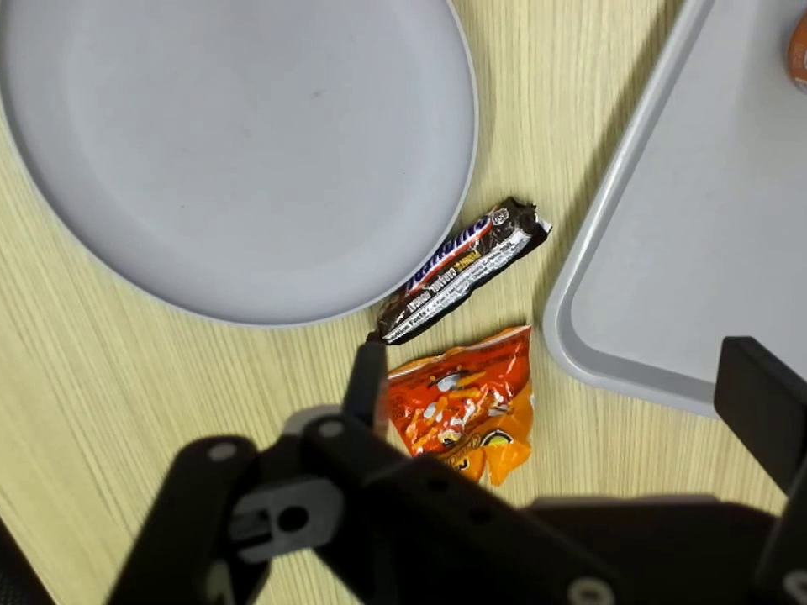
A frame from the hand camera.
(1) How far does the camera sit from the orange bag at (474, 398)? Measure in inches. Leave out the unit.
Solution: 15.8
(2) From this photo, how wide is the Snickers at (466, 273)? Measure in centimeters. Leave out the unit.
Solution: 3.4
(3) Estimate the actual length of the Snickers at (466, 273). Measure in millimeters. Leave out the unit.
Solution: 125
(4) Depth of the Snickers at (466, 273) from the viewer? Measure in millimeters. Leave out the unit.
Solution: 379
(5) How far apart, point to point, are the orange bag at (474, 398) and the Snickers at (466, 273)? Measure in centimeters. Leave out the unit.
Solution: 8.5
